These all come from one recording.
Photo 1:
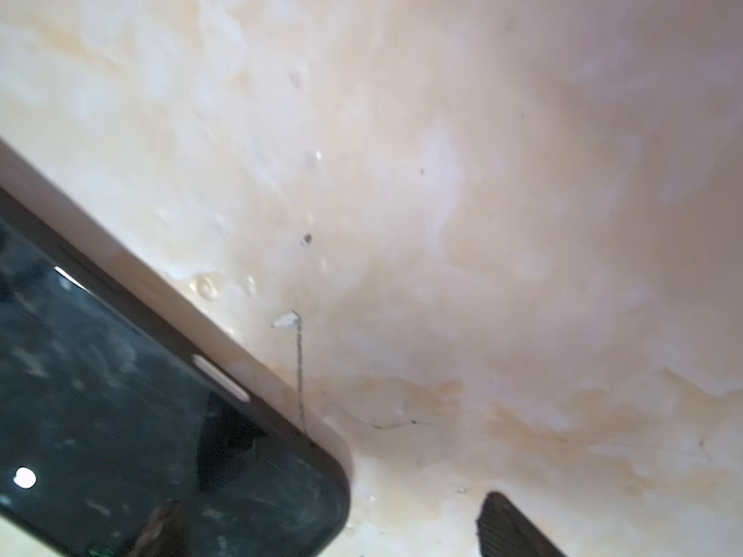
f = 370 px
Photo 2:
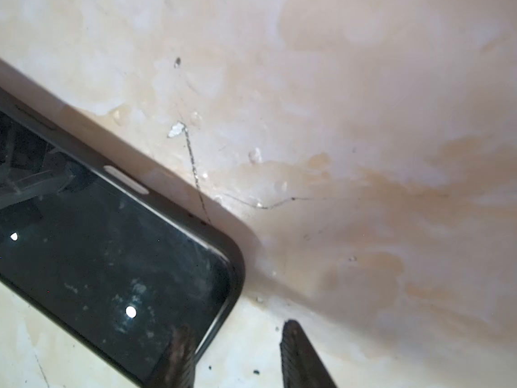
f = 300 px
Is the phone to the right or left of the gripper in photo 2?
Left.
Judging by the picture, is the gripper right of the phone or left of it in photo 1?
Right.
